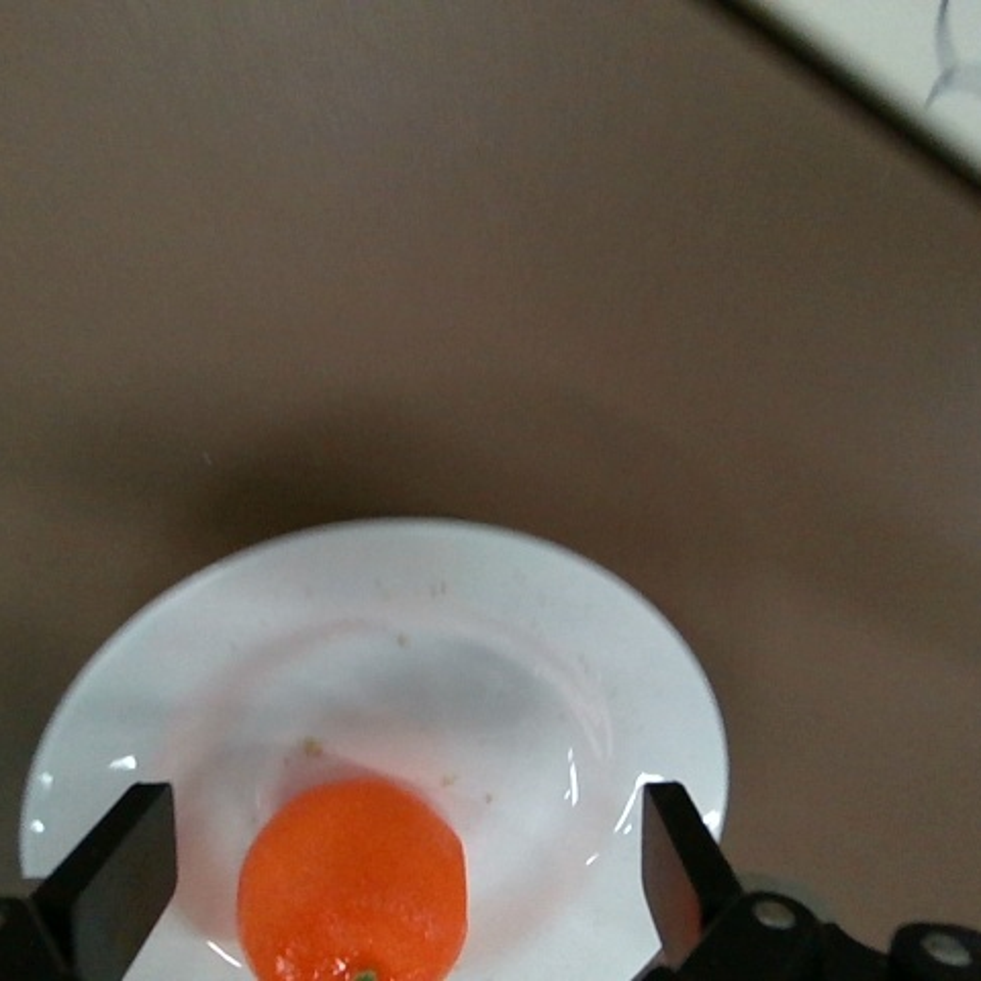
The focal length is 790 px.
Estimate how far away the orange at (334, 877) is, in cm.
25.0
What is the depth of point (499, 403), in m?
0.253
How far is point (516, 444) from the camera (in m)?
0.259
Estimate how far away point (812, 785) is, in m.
0.326
